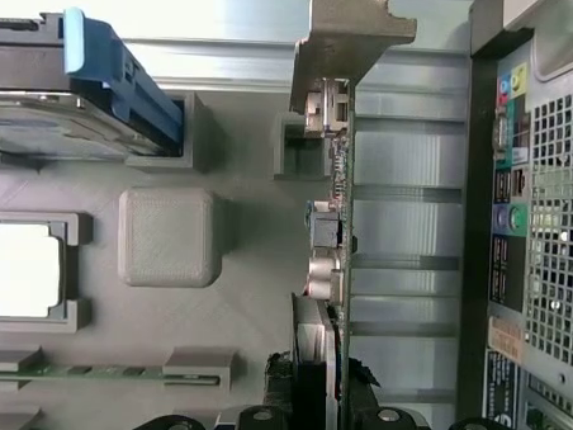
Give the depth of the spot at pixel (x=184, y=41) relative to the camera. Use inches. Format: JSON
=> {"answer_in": 11.4}
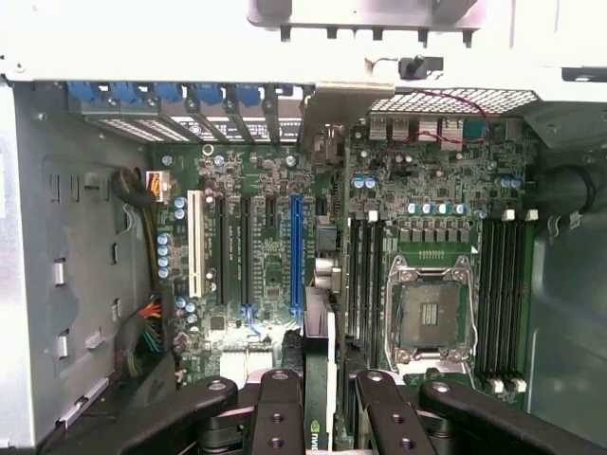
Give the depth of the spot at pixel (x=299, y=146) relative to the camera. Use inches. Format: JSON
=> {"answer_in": 12.1}
